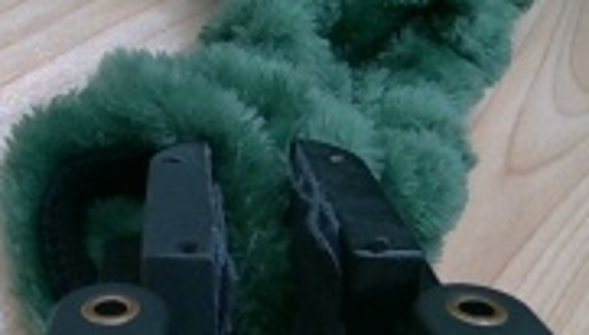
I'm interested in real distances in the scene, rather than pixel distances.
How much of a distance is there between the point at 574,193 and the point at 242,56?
0.10m

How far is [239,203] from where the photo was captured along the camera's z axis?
94mm

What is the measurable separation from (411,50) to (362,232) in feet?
0.25

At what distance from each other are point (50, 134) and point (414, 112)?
0.202 feet

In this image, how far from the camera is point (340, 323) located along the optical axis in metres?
0.08

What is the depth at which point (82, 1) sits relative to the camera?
0.434 feet

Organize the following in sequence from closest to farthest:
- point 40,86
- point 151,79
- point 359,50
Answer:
point 151,79 → point 40,86 → point 359,50

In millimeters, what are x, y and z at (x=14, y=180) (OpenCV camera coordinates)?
(-37, 2, 88)

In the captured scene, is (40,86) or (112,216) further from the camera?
(40,86)

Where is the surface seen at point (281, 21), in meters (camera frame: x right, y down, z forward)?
(-0.003, -0.025, 0.121)

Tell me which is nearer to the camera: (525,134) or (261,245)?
(261,245)

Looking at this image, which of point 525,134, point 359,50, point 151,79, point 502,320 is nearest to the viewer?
point 502,320

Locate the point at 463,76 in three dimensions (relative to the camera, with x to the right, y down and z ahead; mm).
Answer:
(33, -18, 149)

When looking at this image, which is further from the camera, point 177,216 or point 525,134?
point 525,134

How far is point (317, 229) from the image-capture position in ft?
0.28

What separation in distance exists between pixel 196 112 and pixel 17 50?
45mm

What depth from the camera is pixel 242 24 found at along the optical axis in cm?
12.2

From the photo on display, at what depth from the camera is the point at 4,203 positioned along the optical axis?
89mm

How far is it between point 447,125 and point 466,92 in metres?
0.03

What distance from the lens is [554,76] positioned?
19.4 centimetres

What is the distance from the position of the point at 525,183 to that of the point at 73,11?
104 mm

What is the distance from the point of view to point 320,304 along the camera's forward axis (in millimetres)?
83

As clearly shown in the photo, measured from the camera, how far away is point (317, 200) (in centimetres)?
8.7
